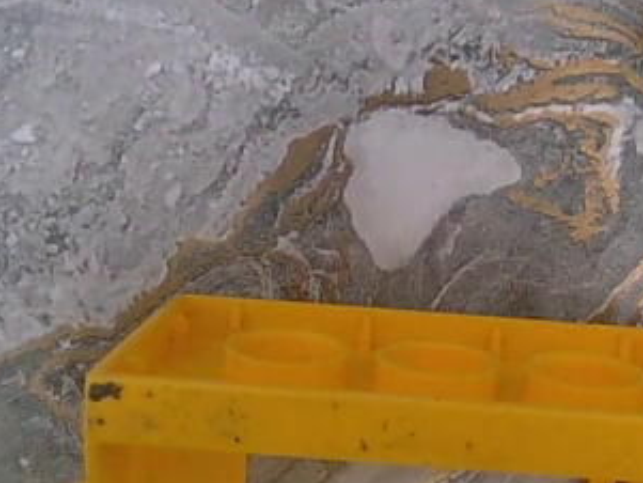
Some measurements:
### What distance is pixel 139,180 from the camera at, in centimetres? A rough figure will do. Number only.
11

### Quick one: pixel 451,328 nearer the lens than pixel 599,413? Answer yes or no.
No

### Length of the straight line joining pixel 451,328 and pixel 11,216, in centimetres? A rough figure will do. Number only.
6

